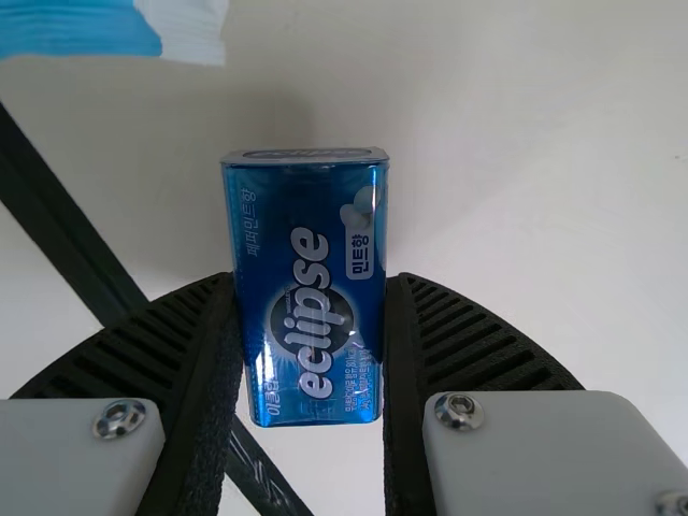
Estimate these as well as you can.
Query: Using depth, how far is pixel column 272, row 434 from pixel column 563, row 417? (in mm)
Result: approximately 133 mm
Query: pixel column 559, row 158 or pixel column 563, row 417 nearer to camera
Result: pixel column 563, row 417
Query: Find the distance between pixel column 165, row 337 and the camera. (in mm)
Result: approximately 88 mm
Query: quick q: pixel column 272, row 434 under 380 mm from the cam?
Result: yes
Query: how far away is pixel column 557, row 89 from the camera in this shot
(in mm)
Result: approximately 142 mm
Query: Pixel column 139, row 151 — depth? (in mm)
Result: approximately 131 mm
Query: What distance separates pixel column 478, row 266 from the camera? (in mm)
Result: approximately 158 mm
